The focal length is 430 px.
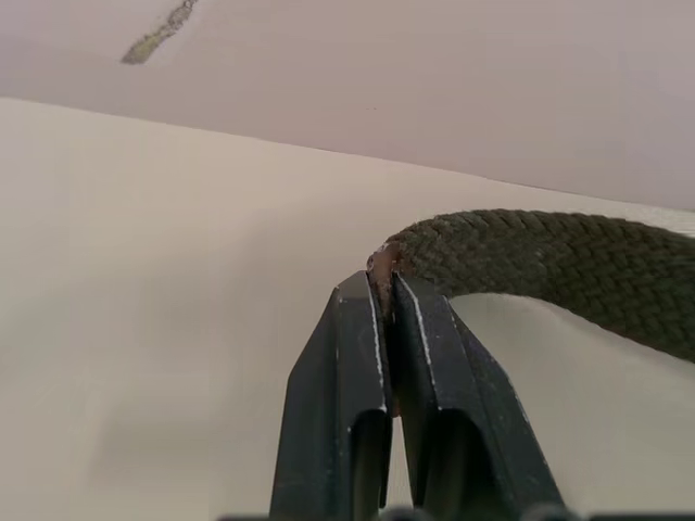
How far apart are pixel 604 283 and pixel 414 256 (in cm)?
6.1

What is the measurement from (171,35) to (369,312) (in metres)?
0.17

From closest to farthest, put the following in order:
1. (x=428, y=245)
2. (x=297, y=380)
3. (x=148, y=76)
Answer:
(x=297, y=380) < (x=428, y=245) < (x=148, y=76)

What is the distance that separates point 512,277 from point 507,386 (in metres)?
0.07

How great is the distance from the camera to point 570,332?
0.395 ft

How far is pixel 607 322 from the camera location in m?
0.12

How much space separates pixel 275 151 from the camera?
154mm

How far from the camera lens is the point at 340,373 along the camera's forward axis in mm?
64

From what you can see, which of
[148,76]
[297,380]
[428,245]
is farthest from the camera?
[148,76]

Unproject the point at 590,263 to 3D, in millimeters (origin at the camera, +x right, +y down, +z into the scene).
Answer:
(72, 2, 124)

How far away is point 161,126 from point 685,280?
17.5cm

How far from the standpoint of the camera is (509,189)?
0.14m

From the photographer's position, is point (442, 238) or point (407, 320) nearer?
point (407, 320)

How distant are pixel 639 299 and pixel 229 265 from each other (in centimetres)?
11.8

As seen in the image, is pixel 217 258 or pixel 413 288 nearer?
pixel 413 288

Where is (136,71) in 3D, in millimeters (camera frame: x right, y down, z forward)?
(-81, -73, 170)

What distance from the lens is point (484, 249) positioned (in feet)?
0.39

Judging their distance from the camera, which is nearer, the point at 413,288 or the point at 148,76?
the point at 413,288

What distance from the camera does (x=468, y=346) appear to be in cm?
6.8

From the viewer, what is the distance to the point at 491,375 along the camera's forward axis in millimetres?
65

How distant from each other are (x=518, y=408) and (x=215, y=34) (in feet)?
0.61

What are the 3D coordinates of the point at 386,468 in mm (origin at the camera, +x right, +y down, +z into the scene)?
(7, 32, 65)

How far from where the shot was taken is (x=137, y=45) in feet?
0.58
